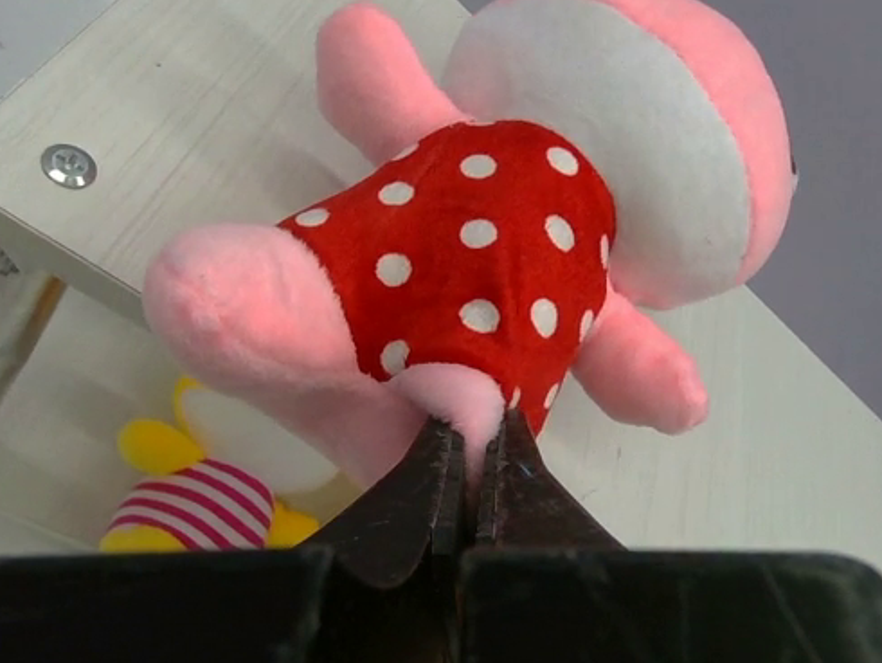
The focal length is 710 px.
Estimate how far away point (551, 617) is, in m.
0.032
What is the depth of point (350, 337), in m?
0.140
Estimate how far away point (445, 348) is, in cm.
13.6
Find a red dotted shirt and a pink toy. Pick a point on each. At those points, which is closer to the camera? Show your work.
Red dotted shirt: pixel (463, 254), depth ~ 14.4 cm
Pink toy: pixel (591, 172), depth ~ 17.0 cm
Depths: 14.4 < 17.0
Closer: red dotted shirt
